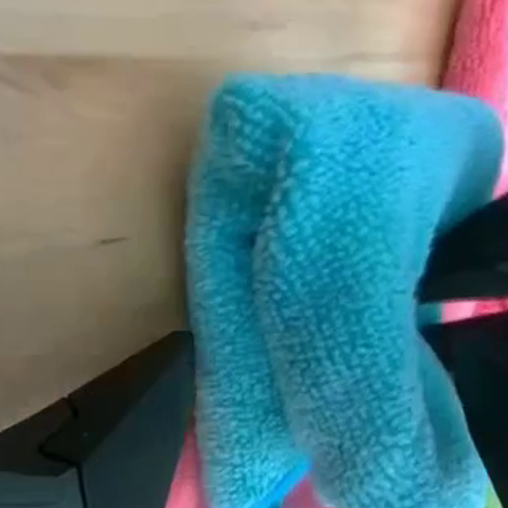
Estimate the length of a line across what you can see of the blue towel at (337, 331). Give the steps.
Physical size: about 8.2 cm
Endpoints: (331, 507), (348, 78)
Size in pixels = sqrt((348 - 331)^2 + (507 - 78)^2) = 429 px
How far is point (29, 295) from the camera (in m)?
0.080
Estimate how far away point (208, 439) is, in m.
0.109
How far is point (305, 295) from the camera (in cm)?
9.4
